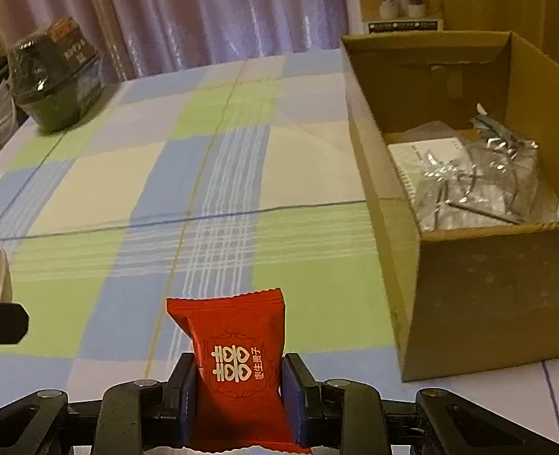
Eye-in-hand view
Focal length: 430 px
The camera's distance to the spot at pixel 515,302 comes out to 209mm.
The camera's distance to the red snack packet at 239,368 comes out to 124mm.
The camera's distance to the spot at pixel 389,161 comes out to 234mm.
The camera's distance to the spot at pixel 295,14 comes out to 1387mm.
